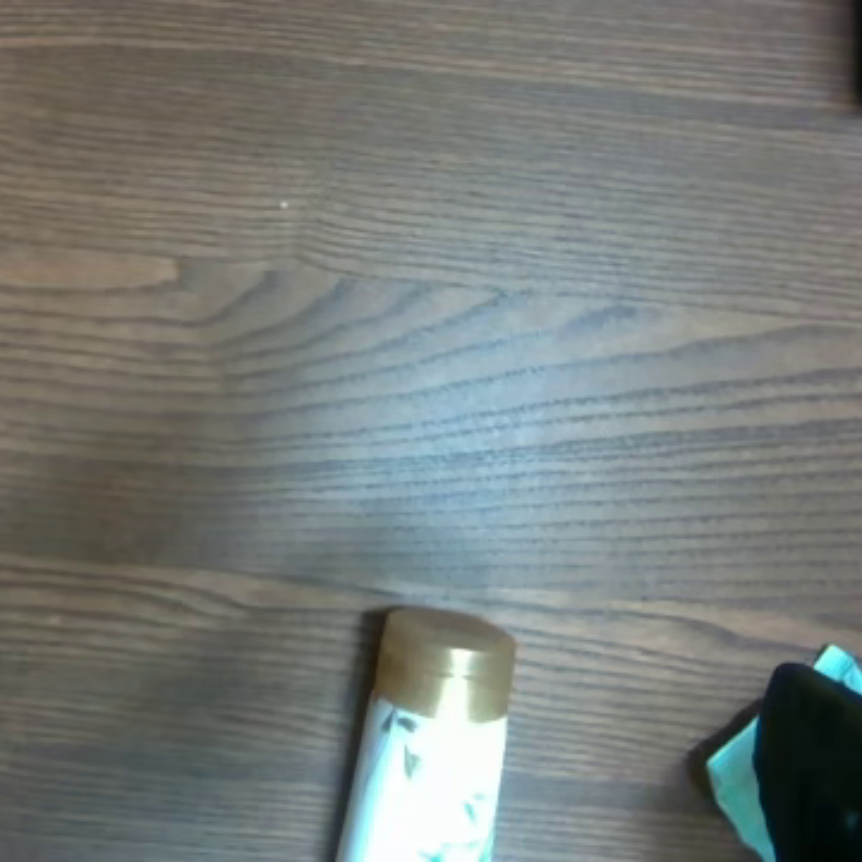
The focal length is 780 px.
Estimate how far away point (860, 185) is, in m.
0.324
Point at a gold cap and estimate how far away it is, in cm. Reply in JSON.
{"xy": [444, 654], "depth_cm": 26.0}
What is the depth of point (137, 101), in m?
0.314
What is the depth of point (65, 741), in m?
0.298
